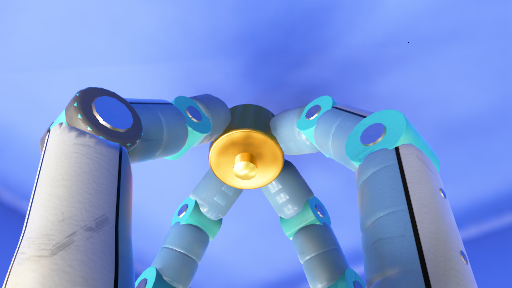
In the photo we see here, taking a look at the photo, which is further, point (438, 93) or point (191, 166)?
point (191, 166)

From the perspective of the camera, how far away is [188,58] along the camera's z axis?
0.138 m

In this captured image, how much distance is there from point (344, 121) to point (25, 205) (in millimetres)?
216

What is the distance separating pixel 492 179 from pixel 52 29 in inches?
8.26

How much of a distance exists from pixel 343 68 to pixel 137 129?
3.61 inches

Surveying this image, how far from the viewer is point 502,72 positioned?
13.0cm

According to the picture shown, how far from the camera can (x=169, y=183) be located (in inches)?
7.41

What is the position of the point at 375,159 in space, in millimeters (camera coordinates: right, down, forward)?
(24, 3, 66)

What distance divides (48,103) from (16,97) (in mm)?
15

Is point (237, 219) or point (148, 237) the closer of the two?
point (237, 219)

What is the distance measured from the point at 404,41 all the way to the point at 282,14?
47 millimetres

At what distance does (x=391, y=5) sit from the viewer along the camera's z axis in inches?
4.65

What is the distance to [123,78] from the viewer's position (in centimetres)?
14.7

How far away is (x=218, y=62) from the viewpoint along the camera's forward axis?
138 mm

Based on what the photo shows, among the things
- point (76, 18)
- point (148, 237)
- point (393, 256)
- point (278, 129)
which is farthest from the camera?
point (148, 237)

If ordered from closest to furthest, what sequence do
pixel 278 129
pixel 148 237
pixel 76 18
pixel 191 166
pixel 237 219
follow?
pixel 278 129
pixel 76 18
pixel 191 166
pixel 237 219
pixel 148 237

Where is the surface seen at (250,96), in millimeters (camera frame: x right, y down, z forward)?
(-2, -21, 147)

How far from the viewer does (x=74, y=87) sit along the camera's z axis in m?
0.153

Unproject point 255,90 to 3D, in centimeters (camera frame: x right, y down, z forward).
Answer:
(0.0, -2.3, 14.5)

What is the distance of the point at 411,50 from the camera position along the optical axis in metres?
0.128

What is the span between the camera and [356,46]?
12.9cm

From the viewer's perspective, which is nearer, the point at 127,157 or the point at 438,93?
the point at 127,157

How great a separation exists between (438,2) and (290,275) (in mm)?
191
